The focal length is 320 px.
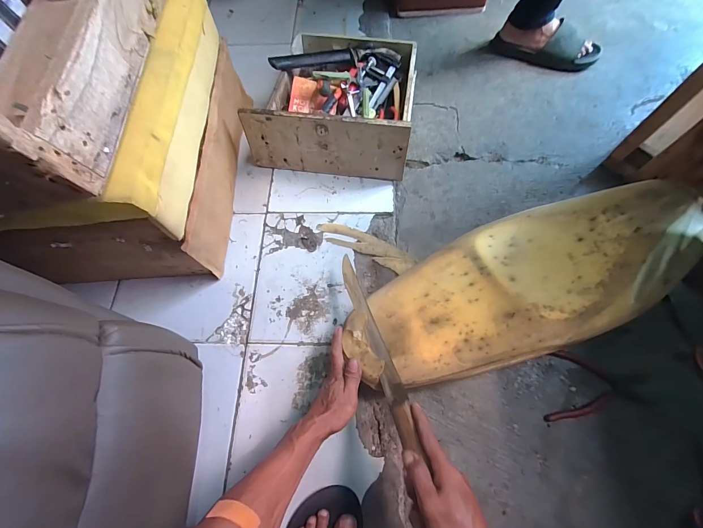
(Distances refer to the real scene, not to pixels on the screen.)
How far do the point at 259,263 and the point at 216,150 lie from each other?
0.24 m

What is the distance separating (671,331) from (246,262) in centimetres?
84.0

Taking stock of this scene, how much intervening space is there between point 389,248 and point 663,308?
0.53 meters

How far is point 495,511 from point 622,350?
1.208 ft

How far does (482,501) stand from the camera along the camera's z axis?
52.0 cm

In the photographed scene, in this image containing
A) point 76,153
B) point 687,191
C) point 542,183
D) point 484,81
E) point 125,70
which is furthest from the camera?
point 484,81

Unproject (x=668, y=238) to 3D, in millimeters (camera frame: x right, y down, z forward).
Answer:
(529, -42, 533)

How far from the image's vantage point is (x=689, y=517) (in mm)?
489

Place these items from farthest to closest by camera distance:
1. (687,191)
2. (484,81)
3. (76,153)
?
1. (484,81)
2. (687,191)
3. (76,153)

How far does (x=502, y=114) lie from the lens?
2.666 feet

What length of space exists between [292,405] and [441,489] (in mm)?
303

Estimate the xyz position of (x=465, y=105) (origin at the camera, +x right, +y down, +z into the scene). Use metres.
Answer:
(0.300, -0.417, 0.839)

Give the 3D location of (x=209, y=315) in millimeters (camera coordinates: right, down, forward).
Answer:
(-287, 105, 645)

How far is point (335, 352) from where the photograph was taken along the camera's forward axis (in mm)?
524

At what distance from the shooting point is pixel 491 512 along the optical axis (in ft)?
1.68

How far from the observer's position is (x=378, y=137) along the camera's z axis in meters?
0.65

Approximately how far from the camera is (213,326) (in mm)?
639

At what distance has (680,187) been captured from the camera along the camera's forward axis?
1.780ft

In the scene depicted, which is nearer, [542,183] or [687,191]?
[687,191]

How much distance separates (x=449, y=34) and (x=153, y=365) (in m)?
1.09

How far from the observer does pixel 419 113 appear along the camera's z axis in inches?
33.29

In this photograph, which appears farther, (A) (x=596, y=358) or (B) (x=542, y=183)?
(B) (x=542, y=183)

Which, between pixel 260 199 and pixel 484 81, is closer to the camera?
pixel 260 199
